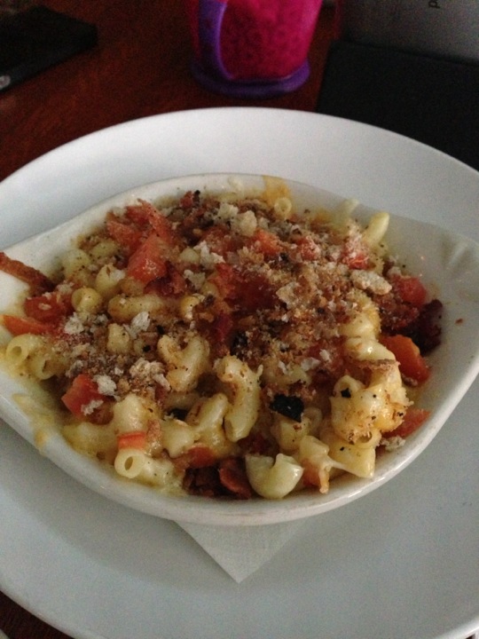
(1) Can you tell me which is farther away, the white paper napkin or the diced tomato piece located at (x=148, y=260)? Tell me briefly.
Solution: Looks like the diced tomato piece.
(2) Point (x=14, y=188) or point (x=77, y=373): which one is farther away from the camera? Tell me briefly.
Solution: Point (x=14, y=188), it's more distant.
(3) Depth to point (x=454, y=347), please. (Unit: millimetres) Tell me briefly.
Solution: Somewhere near 384 mm.
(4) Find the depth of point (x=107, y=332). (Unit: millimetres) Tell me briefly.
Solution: About 383 mm from the camera.
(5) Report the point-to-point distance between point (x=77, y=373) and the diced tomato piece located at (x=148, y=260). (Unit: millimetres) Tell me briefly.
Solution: I get 64 mm.
